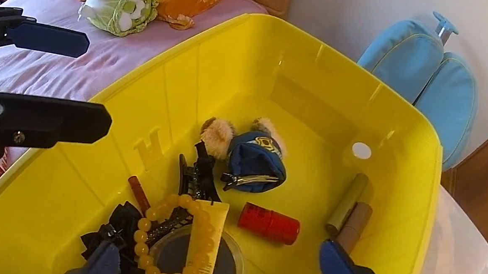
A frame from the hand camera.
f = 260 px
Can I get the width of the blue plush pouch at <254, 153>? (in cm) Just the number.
4.8
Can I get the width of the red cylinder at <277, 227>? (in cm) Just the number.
2.5
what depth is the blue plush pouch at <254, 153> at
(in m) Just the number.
0.210
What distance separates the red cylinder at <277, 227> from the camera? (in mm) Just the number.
217
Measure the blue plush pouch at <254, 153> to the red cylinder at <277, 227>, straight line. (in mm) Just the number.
68
